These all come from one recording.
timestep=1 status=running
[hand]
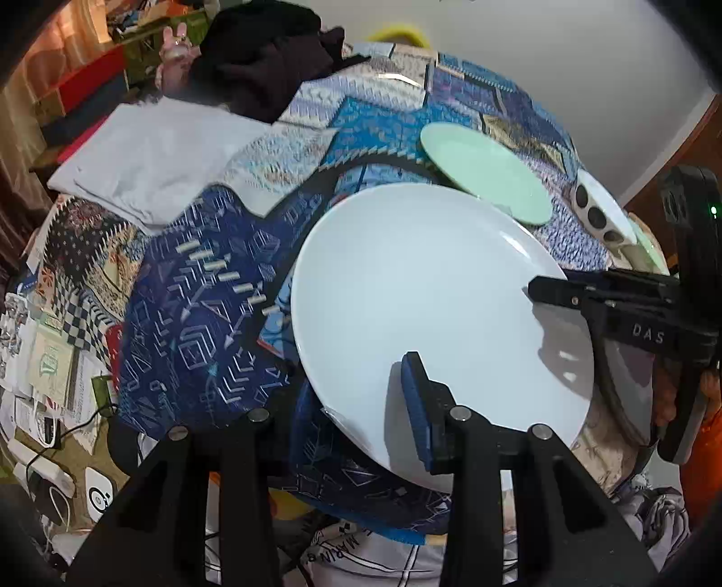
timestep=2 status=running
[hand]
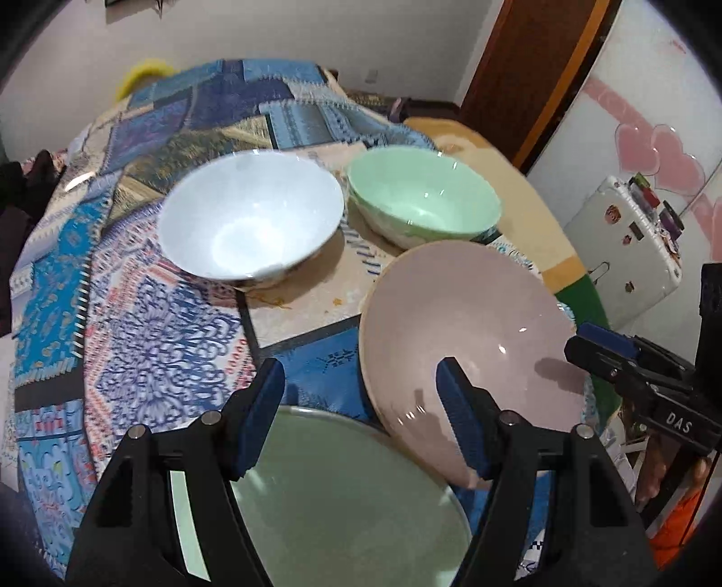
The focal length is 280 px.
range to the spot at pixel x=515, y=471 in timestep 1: 62 mm.
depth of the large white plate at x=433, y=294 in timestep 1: 158 mm.
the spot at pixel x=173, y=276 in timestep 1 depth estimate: 120 mm.
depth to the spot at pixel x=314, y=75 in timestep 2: 505 mm.
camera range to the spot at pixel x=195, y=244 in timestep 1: 134 mm.
